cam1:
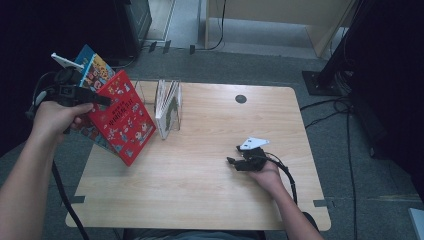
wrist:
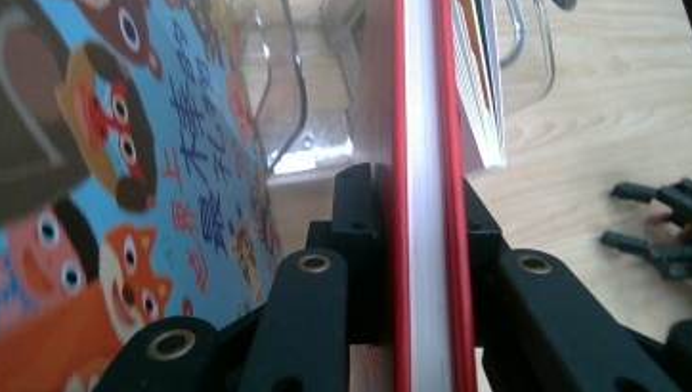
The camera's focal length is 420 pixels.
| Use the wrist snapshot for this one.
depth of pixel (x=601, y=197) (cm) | 45.7 |
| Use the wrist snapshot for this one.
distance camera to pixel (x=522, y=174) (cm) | 42.1 |
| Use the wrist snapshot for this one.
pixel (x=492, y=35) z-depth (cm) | 25.3 |
